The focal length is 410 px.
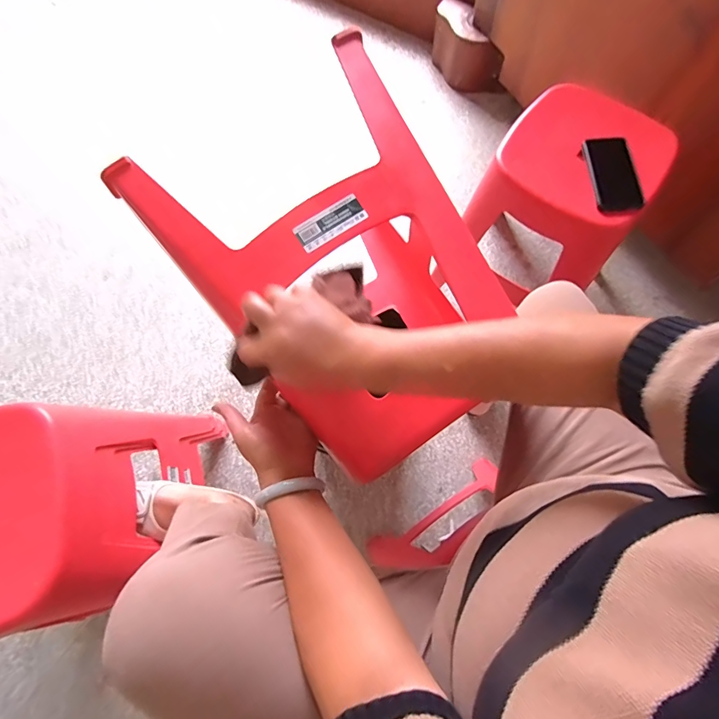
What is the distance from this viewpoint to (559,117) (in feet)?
2.667

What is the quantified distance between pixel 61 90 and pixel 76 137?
251 millimetres

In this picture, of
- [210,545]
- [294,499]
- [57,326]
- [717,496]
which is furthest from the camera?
[57,326]

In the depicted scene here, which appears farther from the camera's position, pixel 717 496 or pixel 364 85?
pixel 364 85

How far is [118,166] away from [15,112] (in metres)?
1.495

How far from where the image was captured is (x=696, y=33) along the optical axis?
0.925 metres

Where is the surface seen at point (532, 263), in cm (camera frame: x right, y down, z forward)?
(52.2, -28.9, 124.8)

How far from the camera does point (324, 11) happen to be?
1626 mm

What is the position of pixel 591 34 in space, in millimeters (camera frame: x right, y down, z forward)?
(618, -865, 1102)

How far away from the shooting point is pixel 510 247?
125.6cm

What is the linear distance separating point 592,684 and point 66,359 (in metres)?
1.379

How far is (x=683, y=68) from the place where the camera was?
3.331 ft

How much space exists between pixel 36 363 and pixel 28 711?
83.6 cm

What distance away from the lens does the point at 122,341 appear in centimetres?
119.7

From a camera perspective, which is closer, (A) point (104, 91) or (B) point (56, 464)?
(B) point (56, 464)

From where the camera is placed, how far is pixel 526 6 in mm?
1169

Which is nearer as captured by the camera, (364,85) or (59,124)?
(364,85)

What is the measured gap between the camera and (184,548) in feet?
1.227

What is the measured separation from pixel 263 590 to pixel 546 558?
0.237 metres

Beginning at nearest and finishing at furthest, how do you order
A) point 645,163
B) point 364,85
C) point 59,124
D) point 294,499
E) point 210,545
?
point 210,545 < point 294,499 < point 364,85 < point 645,163 < point 59,124

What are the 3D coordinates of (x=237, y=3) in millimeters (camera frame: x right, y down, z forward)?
(-481, -1409, 1637)

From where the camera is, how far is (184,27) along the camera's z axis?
63.27 inches

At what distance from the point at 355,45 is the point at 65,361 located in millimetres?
1135
